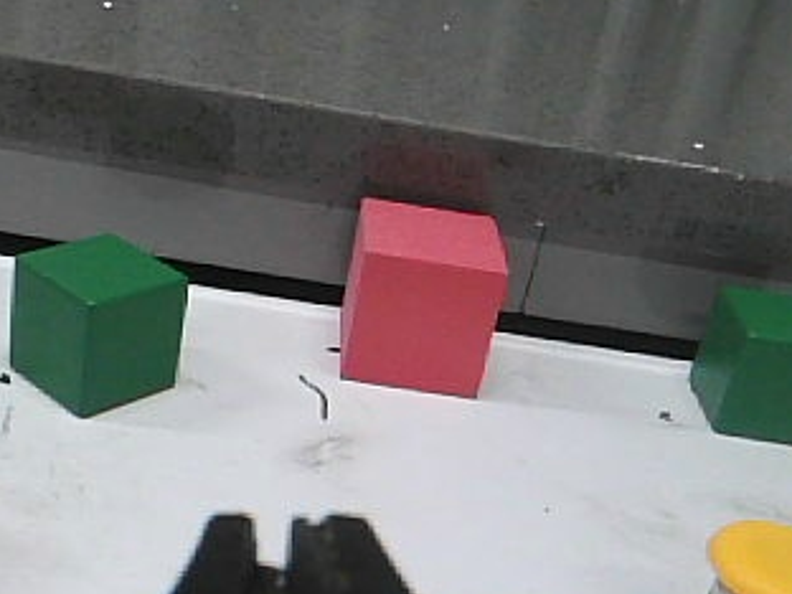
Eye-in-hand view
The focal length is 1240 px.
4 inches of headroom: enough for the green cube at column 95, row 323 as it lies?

Yes.

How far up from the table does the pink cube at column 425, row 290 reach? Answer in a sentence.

In this pose, the height of the pink cube at column 425, row 290 is 2.4 inches.

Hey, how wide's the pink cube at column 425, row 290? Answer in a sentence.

The real-world width of the pink cube at column 425, row 290 is close to 2.5 inches.

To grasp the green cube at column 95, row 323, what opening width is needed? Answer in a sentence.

From the image, the width of the green cube at column 95, row 323 is estimated at 2.5 inches.

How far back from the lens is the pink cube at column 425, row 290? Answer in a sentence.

The photo places the pink cube at column 425, row 290 at a depth of 19.7 inches.

